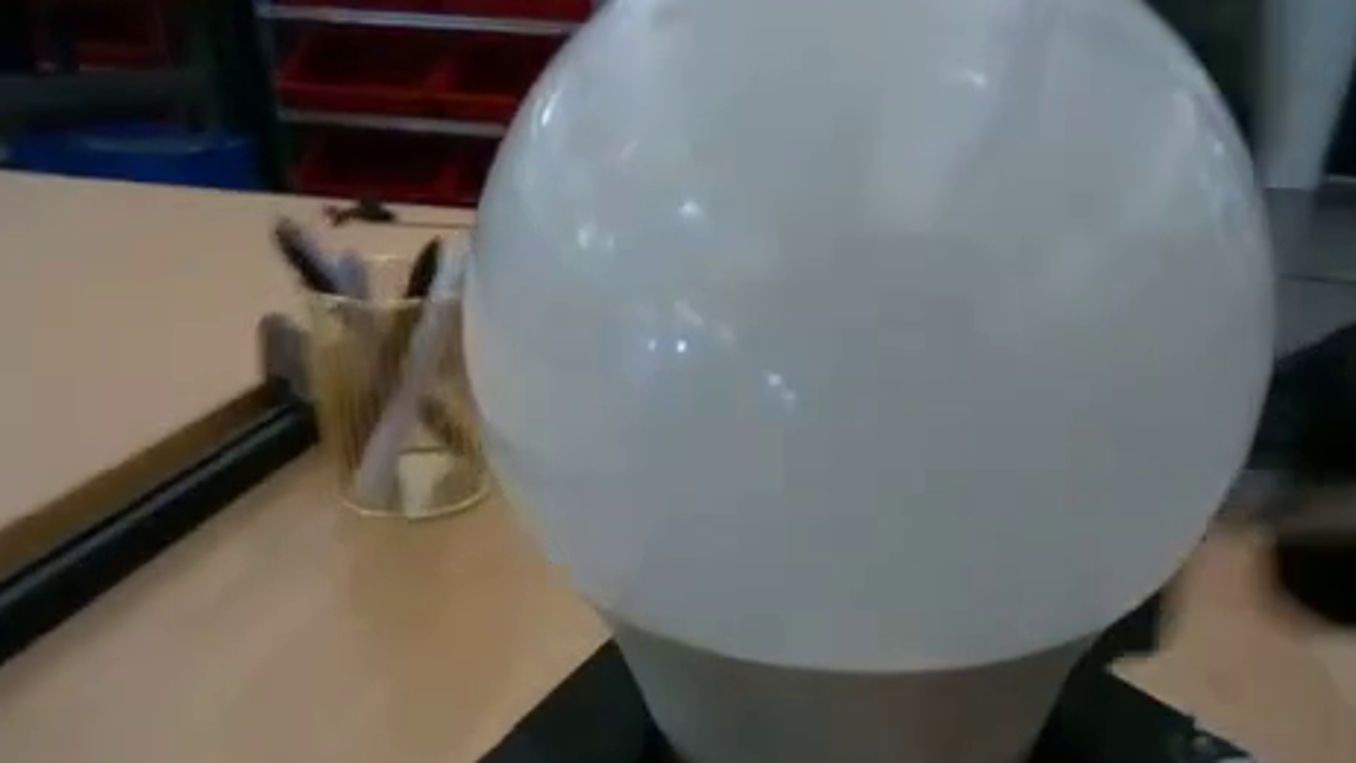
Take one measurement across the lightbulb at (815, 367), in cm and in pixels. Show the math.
True span ~ 4.9 cm
Edges: (501, 154), (1147, 593)
Span in the image = sqrt((1147 - 501)**2 + (593 - 154)**2) = 781 px
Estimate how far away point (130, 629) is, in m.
0.346
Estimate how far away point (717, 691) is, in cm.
6.1
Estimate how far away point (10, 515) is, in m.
0.406
